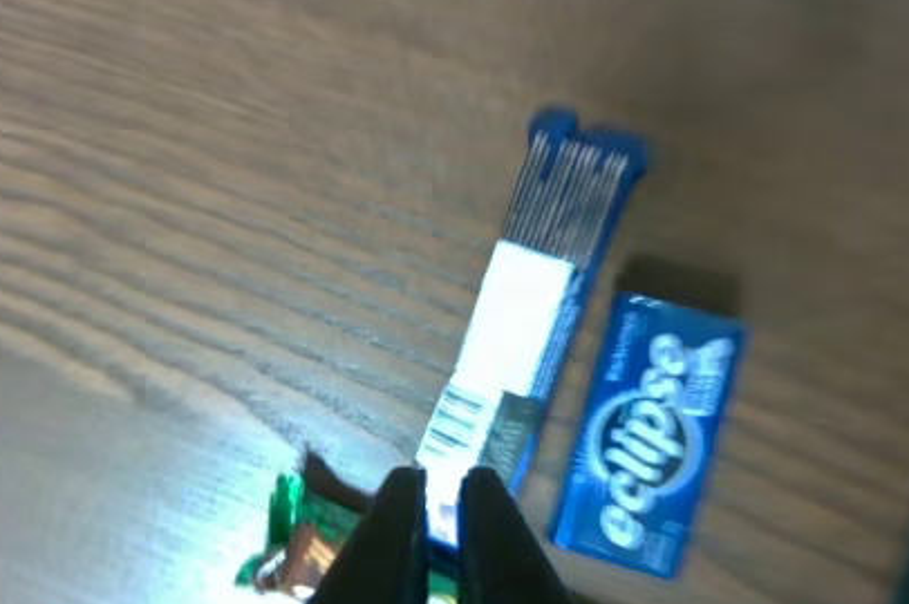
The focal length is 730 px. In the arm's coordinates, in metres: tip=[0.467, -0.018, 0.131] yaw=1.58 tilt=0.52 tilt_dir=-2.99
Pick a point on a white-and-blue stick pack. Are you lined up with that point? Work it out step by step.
White-and-blue stick pack: at (525, 327)
Spot straight below the gripper: (467, 384)
Error right in the image ~ 0.017 m
Error up in the image ~ 0.018 m
Image right, in the arm's axes = (cos(yaw), sin(yaw)) = (cos(1.58), sin(1.58)) = (-0.009, 1.000)
Image up, in the arm's axes = (-sin(yaw), cos(yaw)) = (-1.000, -0.009)
Move = error right * image right + error up * image up = 0.017 * (-0.009, 1.000) + 0.018 * (-1.000, -0.009) = (-0.018, 0.017) m
New position = tip + move = (0.467, -0.018) + (-0.018, 0.017) = (0.449, -0.001) m
Distance to move = sqrt((-0.018)**2 + 0.017**2) = 0.025 m
Lined up (within 0.02 m)? 0.025 >= 0.02, so no
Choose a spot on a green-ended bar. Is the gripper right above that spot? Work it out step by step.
Green-ended bar: at (303, 538)
Spot straight below the gripper: (467, 384)
Error right in the image ~ -0.049 m
Error up in the image ~ -0.048 m
Image right, in the arm's axes = (cos(yaw), sin(yaw)) = (cos(1.58), sin(1.58)) = (-0.009, 1.000)
Image up, in the arm's axes = (-sin(yaw), cos(yaw)) = (-1.000, -0.009)
Move = error right * image right + error up * image up = -0.049 * (-0.009, 1.000) + (-0.048) * (-1.000, -0.009) = (0.048, -0.049) m
New position = tip + move = (0.467, -0.018) + (0.048, -0.049) = (0.515, -0.067) m
Distance to move = sqrt(0.048**2 + (-0.049)**2) = 0.069 m
Lined up (within 0.02 m)? 0.069 >= 0.02, so no
